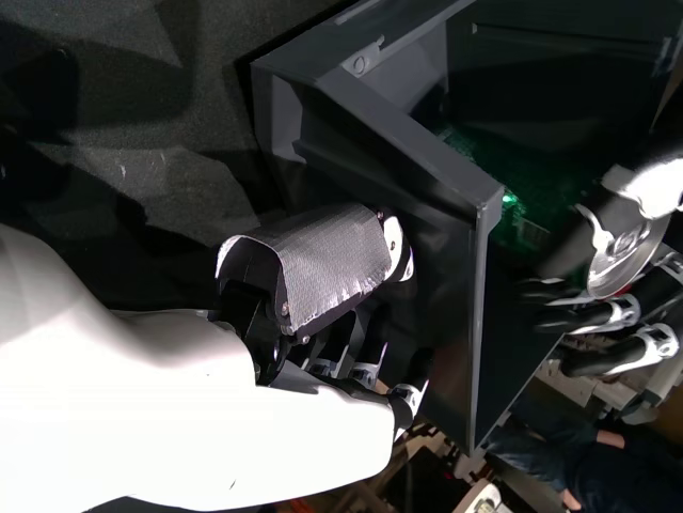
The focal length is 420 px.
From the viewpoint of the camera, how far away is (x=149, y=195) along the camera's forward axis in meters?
0.166

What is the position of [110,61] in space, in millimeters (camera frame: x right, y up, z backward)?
(-78, 65, -137)

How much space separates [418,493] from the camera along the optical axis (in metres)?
2.749

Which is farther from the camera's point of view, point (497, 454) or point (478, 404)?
point (497, 454)

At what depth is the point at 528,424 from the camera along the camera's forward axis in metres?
2.048

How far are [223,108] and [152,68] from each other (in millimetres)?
31

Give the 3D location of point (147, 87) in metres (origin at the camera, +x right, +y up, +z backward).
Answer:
(-0.070, 0.061, -0.148)

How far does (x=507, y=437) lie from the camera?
203.4cm

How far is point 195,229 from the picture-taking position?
0.187 meters

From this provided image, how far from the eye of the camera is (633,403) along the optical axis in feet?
9.472

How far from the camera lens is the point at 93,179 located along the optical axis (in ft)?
0.486

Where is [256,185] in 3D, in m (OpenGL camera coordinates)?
(-0.042, 0.035, -0.201)

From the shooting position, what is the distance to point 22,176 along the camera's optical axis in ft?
0.436

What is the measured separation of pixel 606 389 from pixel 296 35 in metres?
3.345

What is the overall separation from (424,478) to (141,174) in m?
3.107

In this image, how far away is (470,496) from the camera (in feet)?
3.970

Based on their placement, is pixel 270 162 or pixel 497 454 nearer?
pixel 270 162

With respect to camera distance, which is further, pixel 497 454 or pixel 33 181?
pixel 497 454

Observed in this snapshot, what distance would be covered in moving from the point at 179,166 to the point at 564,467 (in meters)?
2.237

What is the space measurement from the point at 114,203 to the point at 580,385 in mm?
3504

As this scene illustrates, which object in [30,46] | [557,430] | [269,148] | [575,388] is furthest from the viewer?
[575,388]

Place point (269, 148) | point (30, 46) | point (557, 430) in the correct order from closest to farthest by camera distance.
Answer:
point (30, 46) → point (269, 148) → point (557, 430)

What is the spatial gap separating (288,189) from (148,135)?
6.7cm
